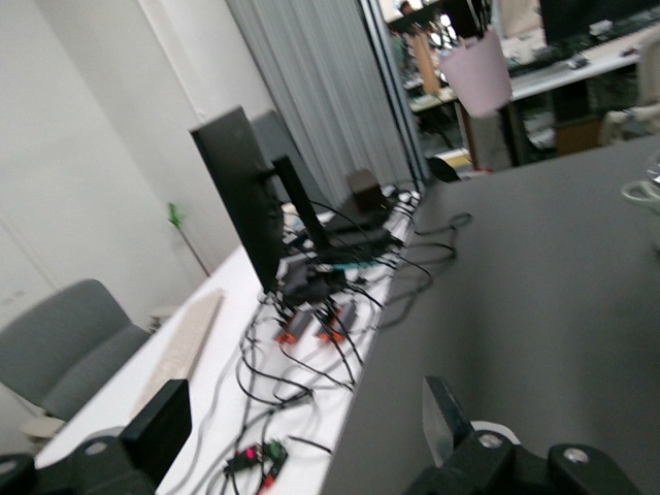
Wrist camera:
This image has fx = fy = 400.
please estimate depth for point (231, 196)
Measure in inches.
27.4 inches
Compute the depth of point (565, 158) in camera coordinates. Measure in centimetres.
110.5 centimetres
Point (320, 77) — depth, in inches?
94.0 inches
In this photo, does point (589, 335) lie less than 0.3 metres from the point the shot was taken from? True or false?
False
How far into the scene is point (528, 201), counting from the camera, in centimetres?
97.8 centimetres
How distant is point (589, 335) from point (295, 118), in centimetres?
232.1 centimetres
